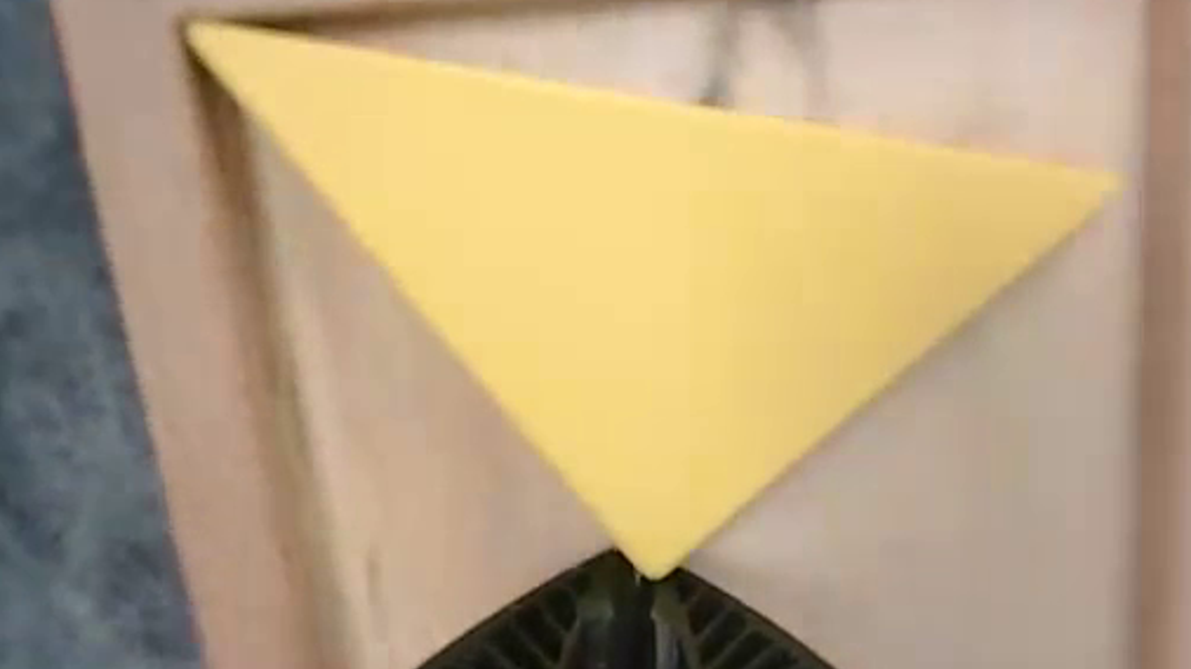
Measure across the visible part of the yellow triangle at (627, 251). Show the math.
True size ≈ 4.4 cm
Opposite edges: (585, 505), (653, 101)
Size in pixels = √((653 - 585)² + (505 - 101)²) = 410 px
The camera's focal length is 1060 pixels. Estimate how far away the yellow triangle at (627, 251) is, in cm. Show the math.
Distance from the camera = focal length × true size / size in pixels = 1060 × 4.4 / 410 = 11.4 cm
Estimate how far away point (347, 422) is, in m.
0.115
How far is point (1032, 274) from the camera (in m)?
0.130
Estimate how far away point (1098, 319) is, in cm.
13.5
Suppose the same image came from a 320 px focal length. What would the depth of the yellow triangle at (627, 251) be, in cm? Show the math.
Distance from the camera = focal length × true size / size in pixels = 320 × 4.4 / 410 = 3.4 cm
